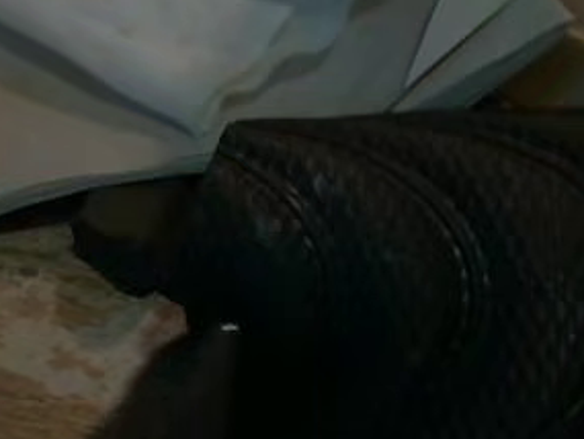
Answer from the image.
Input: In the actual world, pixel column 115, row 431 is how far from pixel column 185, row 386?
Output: 1.2 cm.
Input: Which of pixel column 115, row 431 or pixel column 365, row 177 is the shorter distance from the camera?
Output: Pixel column 115, row 431.
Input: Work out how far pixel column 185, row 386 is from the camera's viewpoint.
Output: 9.3 cm.
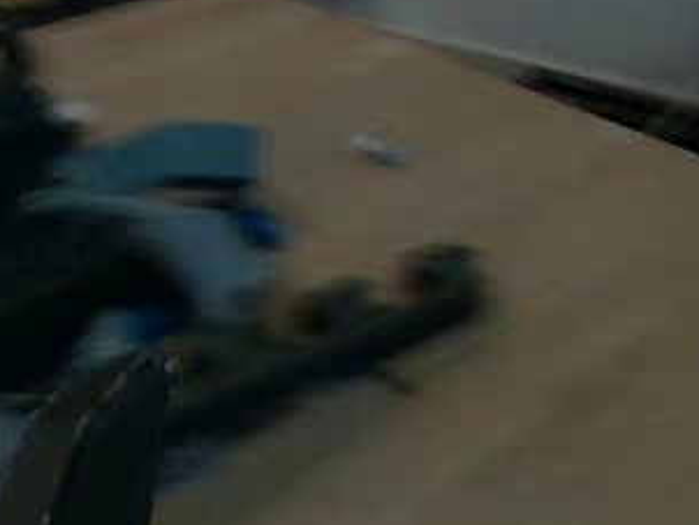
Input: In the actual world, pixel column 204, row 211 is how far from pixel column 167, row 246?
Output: 3.8 cm.
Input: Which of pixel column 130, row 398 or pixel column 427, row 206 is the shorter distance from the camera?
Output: Pixel column 130, row 398.
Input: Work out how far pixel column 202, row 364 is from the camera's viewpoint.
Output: 32.8 cm.
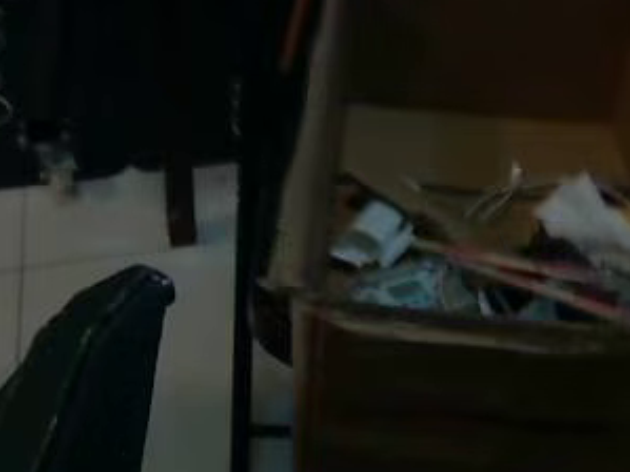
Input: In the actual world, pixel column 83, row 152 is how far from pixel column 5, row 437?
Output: 131.9 cm.
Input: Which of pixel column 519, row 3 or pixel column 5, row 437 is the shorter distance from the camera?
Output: Pixel column 5, row 437.
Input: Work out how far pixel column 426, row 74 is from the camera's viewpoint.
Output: 82.4 cm.
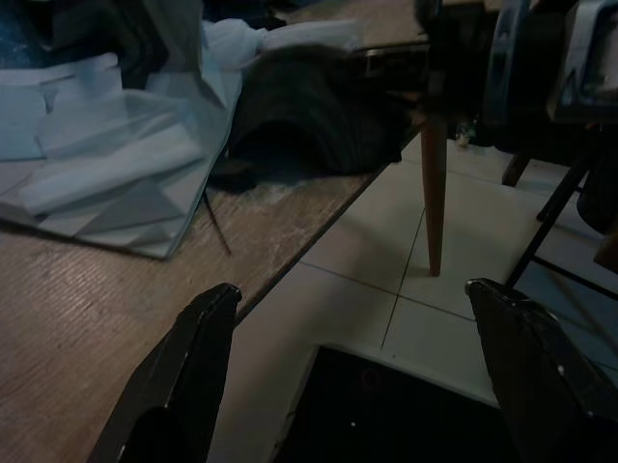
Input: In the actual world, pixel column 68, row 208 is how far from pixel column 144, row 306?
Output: 8.0 cm.
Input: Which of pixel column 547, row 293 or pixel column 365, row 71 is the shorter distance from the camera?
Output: Pixel column 365, row 71.
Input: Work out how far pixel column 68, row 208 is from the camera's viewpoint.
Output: 21.3 cm.
